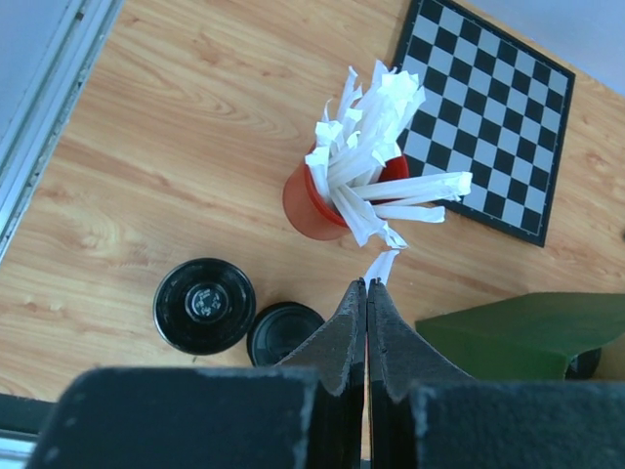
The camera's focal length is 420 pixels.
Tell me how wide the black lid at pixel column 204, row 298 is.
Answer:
8.9 centimeters
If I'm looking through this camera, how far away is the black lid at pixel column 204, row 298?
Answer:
40.3 centimeters
